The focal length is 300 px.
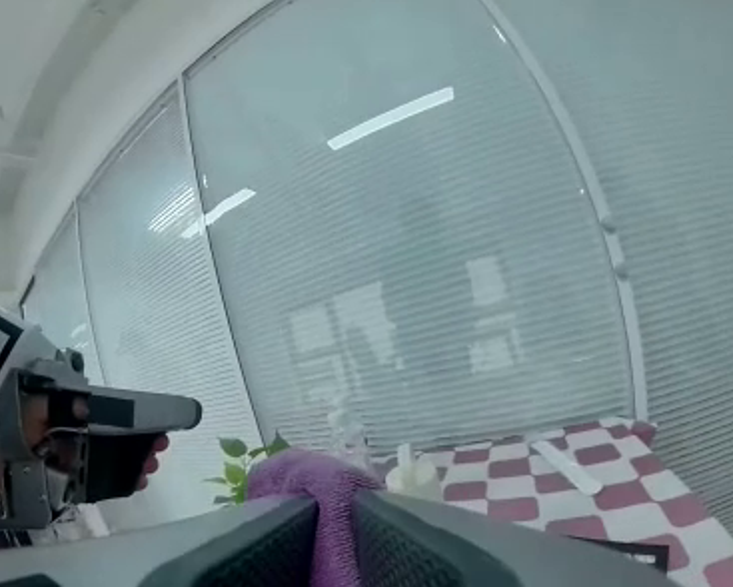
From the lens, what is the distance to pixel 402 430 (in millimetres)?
770

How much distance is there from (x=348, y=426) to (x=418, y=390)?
13.68 inches

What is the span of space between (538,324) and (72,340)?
249.8cm

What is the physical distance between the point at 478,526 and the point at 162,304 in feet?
4.405

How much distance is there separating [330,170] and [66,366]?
808 millimetres

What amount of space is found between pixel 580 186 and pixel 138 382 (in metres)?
1.809

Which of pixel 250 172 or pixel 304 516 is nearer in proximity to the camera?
pixel 304 516

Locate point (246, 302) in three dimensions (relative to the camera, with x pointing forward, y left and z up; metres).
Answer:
(0.948, 0.394, -0.023)

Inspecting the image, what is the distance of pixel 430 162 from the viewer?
0.761 meters

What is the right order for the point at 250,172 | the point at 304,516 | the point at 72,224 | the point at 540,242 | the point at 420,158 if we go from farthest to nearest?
the point at 72,224
the point at 250,172
the point at 420,158
the point at 540,242
the point at 304,516

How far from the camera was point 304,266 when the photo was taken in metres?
0.877

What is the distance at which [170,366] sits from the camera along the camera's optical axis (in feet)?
3.526

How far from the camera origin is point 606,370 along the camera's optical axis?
60.4 centimetres

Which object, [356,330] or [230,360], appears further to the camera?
[230,360]

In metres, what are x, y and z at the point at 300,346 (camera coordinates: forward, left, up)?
(0.880, 0.198, -0.157)

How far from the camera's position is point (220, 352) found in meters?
0.973

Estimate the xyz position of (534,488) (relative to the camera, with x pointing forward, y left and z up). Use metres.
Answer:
(0.431, -0.306, -0.331)

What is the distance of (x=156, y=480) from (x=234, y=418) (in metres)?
0.828

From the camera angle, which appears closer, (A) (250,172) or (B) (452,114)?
(B) (452,114)

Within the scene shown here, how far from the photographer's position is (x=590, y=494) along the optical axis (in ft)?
1.168

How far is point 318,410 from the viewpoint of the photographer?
0.856 m

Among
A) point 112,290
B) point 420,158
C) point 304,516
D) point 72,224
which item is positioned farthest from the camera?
point 72,224

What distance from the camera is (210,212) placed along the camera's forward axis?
100.9 centimetres
